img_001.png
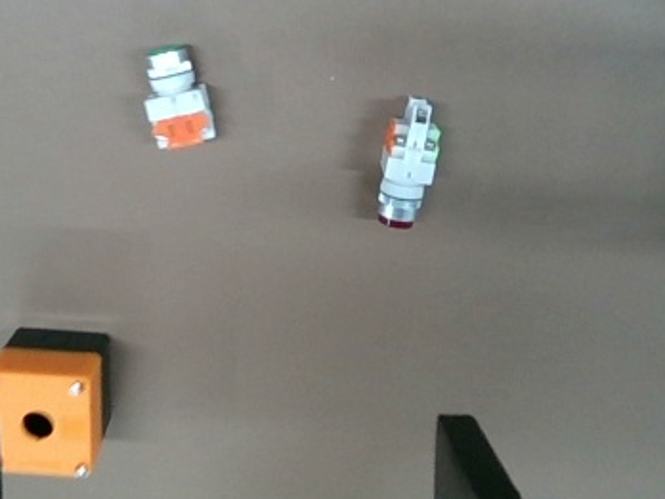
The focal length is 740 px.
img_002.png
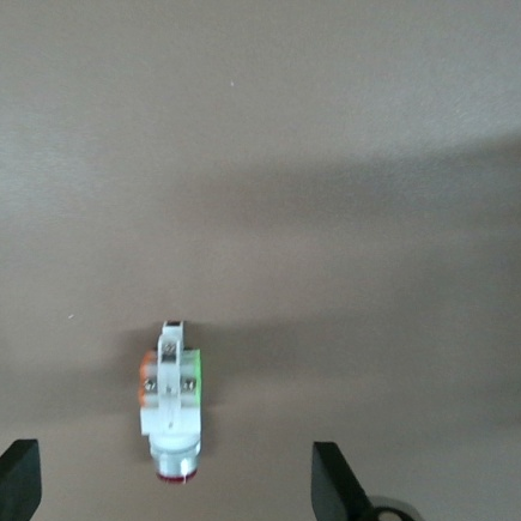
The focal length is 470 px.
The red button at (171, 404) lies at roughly 0.228 m from the camera.
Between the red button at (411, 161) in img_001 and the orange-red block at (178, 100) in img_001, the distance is 0.151 m.
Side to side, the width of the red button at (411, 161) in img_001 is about 0.036 m.
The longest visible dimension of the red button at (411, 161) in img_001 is 0.084 m.
